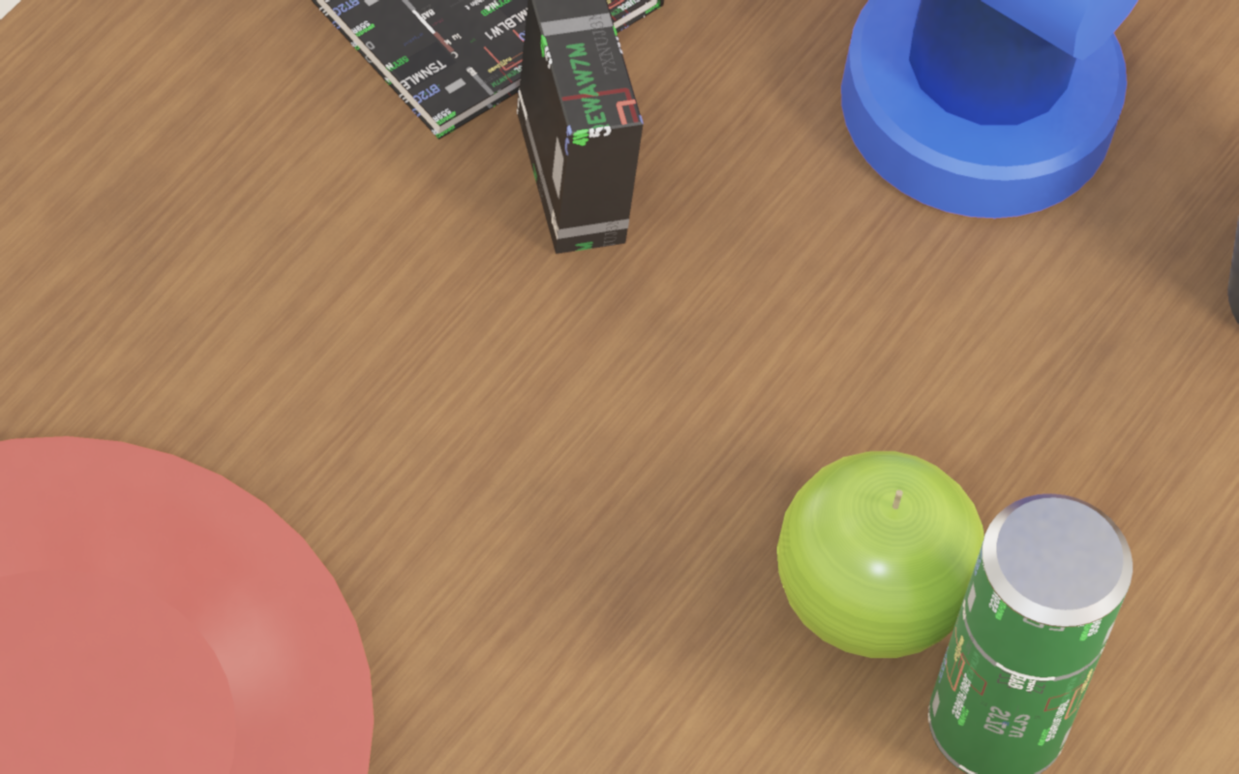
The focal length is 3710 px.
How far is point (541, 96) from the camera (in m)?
1.480
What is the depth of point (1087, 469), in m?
1.472
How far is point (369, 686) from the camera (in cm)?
137.6
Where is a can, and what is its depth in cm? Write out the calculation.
Position in the image: (1029, 635)
Edges: (958, 614), (1098, 661)
Size in pixels = √((1098 − 958)² + (661 − 614)²) = 148 px
Physical size ≈ 5.2 cm
Distance from the camera = focal length × physical size ÷ size in pixels = 3710 × 5.2 ÷ 148 = 130.4 cm
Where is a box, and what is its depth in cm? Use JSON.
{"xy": [579, 122], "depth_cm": 143.7}
